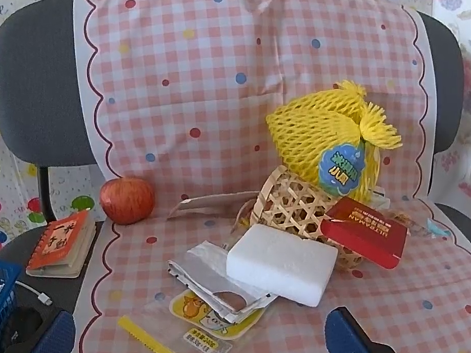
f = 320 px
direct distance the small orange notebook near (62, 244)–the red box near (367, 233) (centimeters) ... 35.0
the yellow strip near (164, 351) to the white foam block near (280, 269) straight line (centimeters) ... 13.1
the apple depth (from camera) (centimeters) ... 43.8
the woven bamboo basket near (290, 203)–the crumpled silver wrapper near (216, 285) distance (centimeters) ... 12.1
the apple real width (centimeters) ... 8.2
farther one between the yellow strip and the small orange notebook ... small orange notebook
